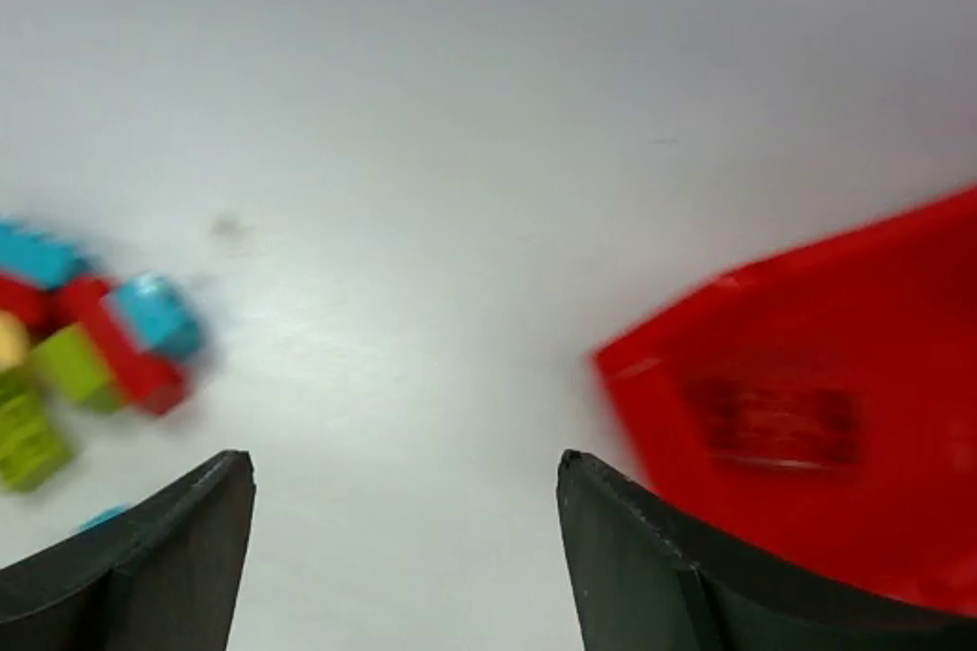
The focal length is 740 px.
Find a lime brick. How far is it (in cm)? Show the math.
Position in the image: (68, 361)
Edges: (51, 338), (96, 411)
Apparent size = √((96 − 51)² + (411 − 338)²) = 86 px
Real size ≈ 3.6 cm
Depth = focal length × real size ÷ apparent size = 740 × 3.6 ÷ 86 = 31.0 cm
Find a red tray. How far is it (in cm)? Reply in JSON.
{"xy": [813, 403], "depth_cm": 30.9}
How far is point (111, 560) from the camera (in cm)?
8.9
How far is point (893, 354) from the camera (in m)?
0.313
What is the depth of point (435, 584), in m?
0.305
